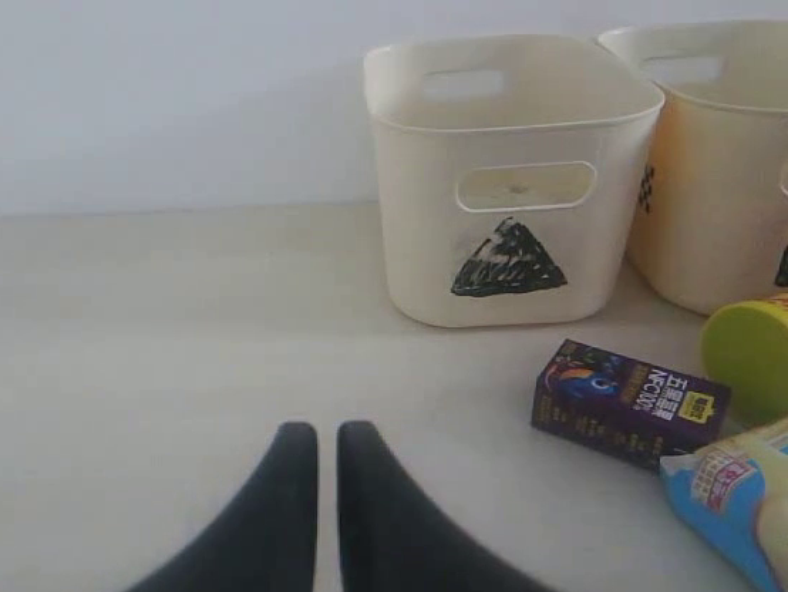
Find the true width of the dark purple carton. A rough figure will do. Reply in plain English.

About 5 centimetres, judging by the image.

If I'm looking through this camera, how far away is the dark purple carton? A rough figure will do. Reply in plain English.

Close to 35 centimetres.

